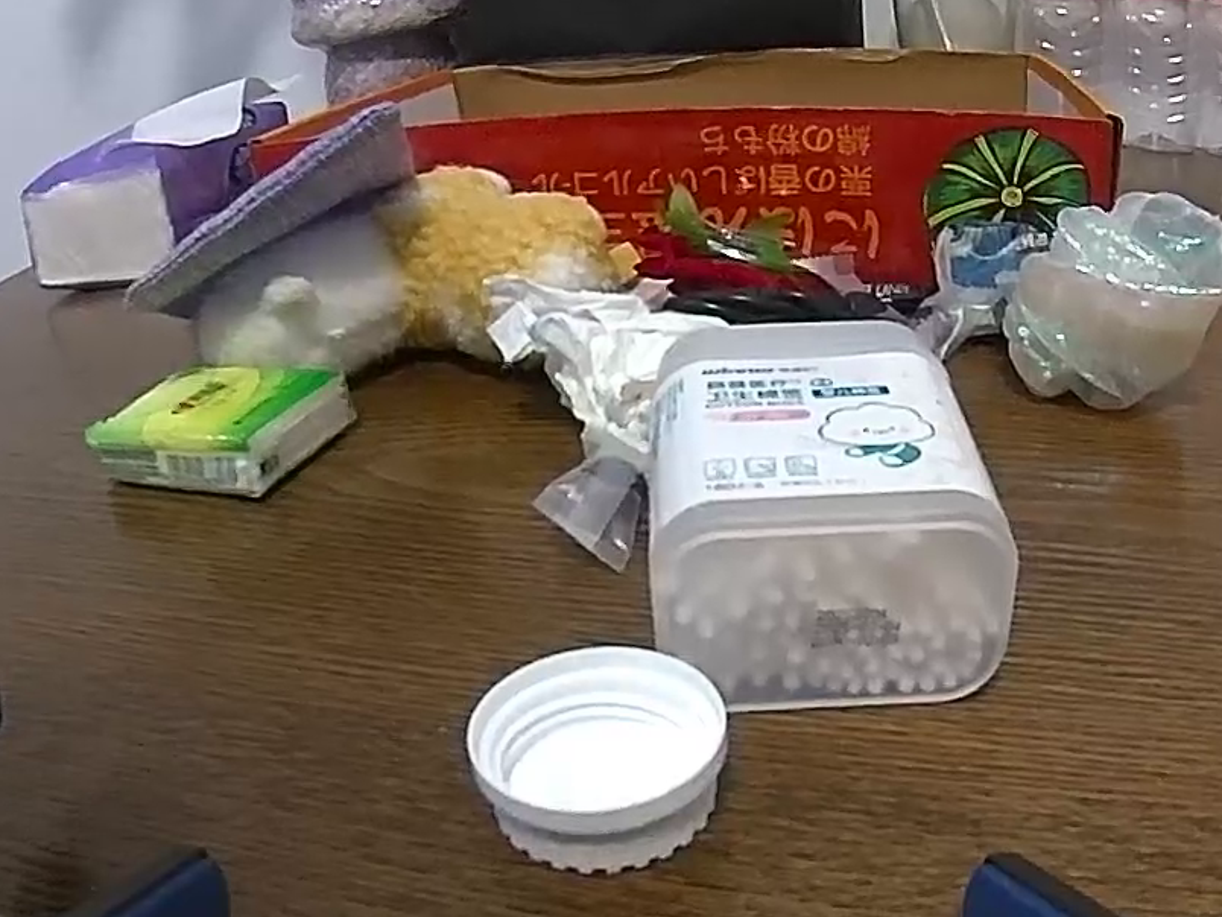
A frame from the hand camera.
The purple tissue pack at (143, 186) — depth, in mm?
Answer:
The camera is 504 millimetres from the purple tissue pack at (143, 186).
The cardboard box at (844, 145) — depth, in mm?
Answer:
The camera is 361 millimetres from the cardboard box at (844, 145).
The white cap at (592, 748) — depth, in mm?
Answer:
The camera is 178 millimetres from the white cap at (592, 748).
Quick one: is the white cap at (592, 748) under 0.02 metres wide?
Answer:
nope
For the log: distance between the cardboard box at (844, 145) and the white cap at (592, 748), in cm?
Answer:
Approximately 27.0 centimetres.
